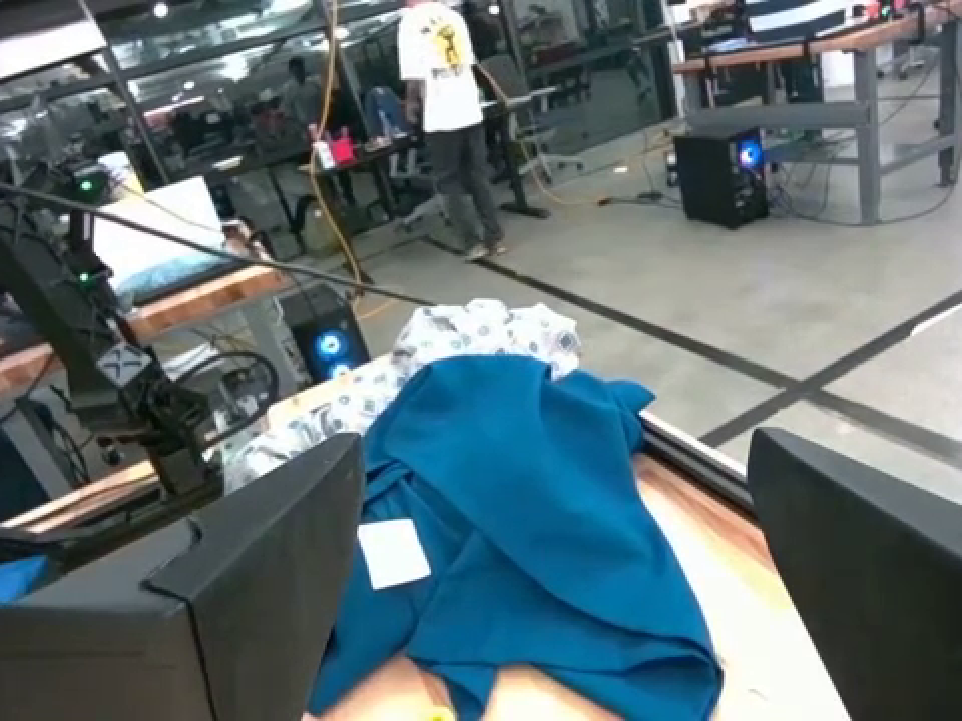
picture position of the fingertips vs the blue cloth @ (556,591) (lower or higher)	higher
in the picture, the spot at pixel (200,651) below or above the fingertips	below
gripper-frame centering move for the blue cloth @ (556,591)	right by 2 cm, down by 24 cm
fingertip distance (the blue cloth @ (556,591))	35 cm
